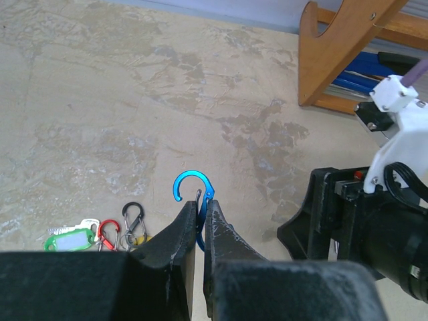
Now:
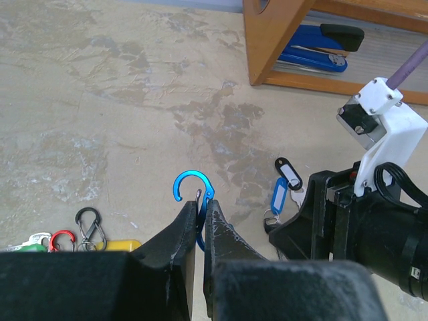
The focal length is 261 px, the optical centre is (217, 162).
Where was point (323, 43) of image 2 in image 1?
[378, 71]
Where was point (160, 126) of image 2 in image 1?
[208, 134]
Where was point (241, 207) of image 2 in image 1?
[276, 223]
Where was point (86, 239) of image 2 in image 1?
[129, 231]
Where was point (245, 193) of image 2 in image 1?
[281, 210]
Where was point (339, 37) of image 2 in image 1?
[396, 67]
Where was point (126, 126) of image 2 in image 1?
[176, 131]
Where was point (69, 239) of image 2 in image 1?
[114, 229]
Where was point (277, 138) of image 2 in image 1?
[320, 160]
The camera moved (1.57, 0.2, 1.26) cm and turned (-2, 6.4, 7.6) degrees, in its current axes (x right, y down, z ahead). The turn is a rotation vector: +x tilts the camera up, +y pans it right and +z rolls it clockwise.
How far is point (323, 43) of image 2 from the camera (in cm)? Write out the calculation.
Same point in image 1: (378, 71)
Lens distortion: small
With the camera's turn undone = (378, 71) rotated by (2, -6.4, -7.6) degrees = (329, 48)
Shift in x = 329 - 323 = 6 px, too small to triangulate
Depth by eye ≈ 37.8 cm
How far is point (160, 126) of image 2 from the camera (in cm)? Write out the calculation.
Same point in image 1: (208, 134)
Lens distortion: small
With the camera's turn undone = (208, 134) rotated by (2, -6.4, -7.6) degrees = (174, 128)
Shift in x = 174 - 160 = 14 px
Pixels from centre = 174 - 217 = -43 px
Depth = (focal length × move right - pixels from centre × move ahead) / shift = (261 × 1.57 - (-43) × 1.26) / 14 = (409.77 - (-54.18)) / 14 = 463.95 / 14 = 33.1 cm
